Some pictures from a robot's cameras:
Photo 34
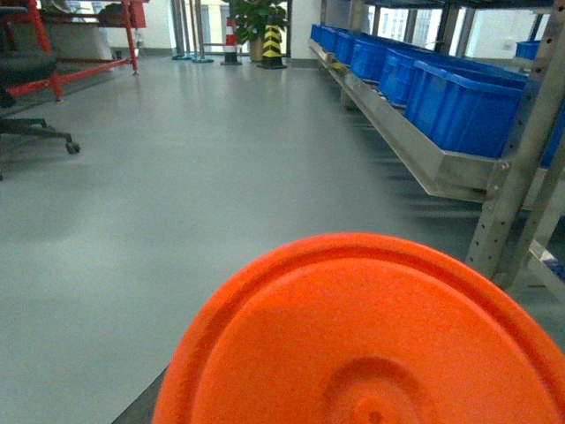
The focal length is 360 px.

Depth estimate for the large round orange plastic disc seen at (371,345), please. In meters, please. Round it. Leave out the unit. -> 0.09
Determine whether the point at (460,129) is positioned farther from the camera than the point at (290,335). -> Yes.
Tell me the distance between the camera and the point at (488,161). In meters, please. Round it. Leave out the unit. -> 0.81
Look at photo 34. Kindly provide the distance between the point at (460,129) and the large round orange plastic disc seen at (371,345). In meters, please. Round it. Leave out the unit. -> 0.86
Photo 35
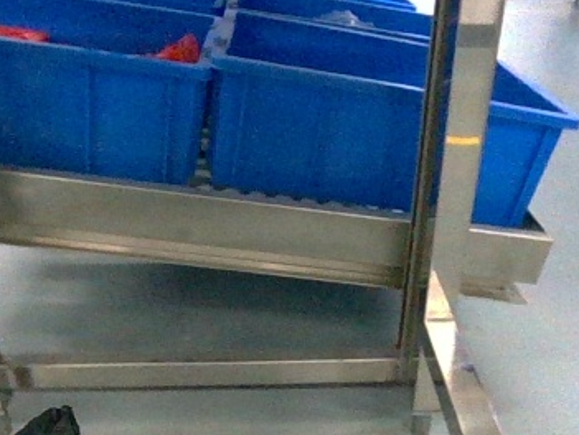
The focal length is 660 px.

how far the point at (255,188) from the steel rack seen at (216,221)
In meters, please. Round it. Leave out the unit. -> 0.08
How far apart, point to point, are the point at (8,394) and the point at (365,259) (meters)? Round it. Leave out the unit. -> 0.51
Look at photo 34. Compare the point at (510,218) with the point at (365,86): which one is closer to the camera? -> point at (510,218)
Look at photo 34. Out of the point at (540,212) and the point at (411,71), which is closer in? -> point at (540,212)
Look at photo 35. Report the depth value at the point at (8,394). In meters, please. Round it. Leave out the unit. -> 0.86
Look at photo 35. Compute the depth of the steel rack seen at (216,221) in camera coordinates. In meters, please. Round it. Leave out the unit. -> 0.86
